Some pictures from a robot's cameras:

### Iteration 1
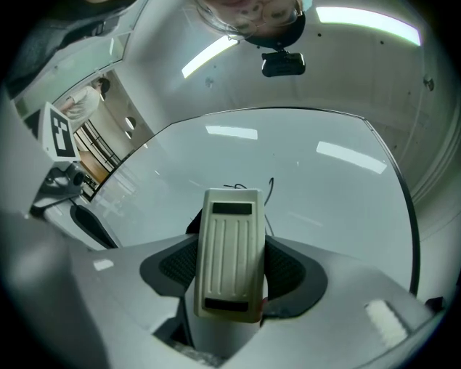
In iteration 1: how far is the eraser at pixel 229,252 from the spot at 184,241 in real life 40 mm.
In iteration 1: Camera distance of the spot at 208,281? 78 mm.

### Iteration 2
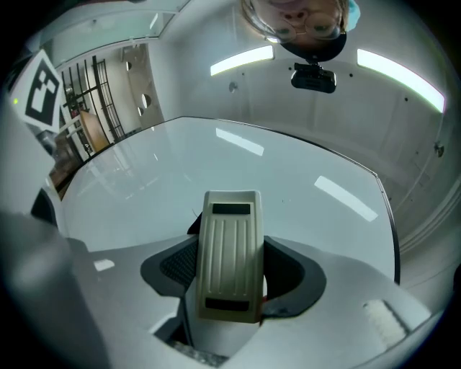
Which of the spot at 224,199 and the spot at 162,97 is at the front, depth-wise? The spot at 224,199.

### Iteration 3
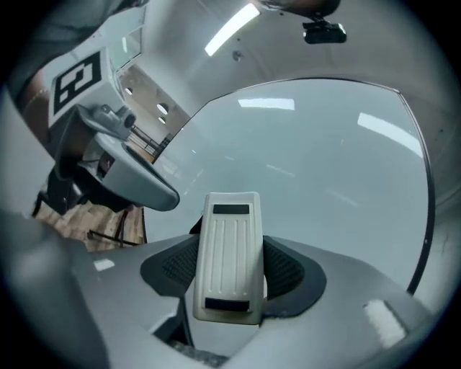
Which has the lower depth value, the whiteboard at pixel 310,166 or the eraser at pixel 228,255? The eraser.
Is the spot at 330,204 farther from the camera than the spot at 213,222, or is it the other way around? The spot at 330,204.
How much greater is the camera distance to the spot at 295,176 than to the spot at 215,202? 71 mm.
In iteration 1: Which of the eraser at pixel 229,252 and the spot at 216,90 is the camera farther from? The spot at 216,90.
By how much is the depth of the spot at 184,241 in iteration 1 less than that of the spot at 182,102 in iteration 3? 2284 mm.
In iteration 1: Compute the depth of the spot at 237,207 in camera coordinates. 100 mm.
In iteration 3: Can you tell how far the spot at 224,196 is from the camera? 100 mm.
